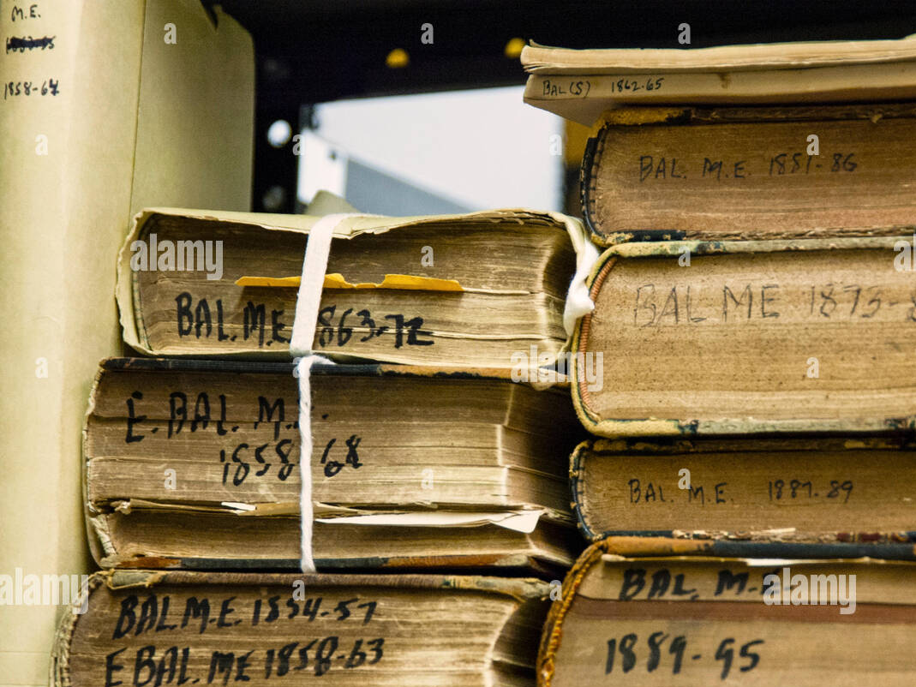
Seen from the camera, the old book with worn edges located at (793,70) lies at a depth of 64.8 centimeters.
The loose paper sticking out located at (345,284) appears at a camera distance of 68.3 centimeters.
